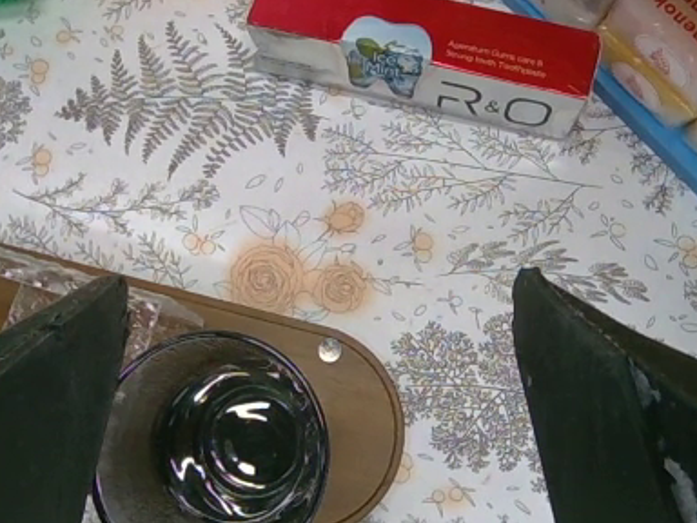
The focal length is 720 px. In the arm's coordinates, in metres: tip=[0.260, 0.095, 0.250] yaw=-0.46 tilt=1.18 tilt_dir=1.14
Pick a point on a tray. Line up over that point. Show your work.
Tray: at (354, 391)
Spot straight below the gripper: (351, 371)
Gap right in the picture ~ 0.001 m
Gap up in the picture ~ -0.009 m
Picture right, in the arm's axes = (cos(yaw), sin(yaw)) = (cos(-0.46), sin(-0.46)) = (0.896, -0.444)
Picture up, in the arm's axes = (-sin(yaw), cos(yaw)) = (0.444, 0.896)
Move = gap right * picture right + gap up * picture up = 0.001 * (0.896, -0.444) + (-0.009) * (0.444, 0.896) = (-0.003, -0.009) m
Target = tip + move = (0.260, 0.095) + (-0.003, -0.009) = (0.257, 0.086) m
Distance to move = sqrt((-0.003)**2 + (-0.009)**2) = 0.009 m
Already lined up (within 0.02 m)? 0.009 < 0.02, so yes
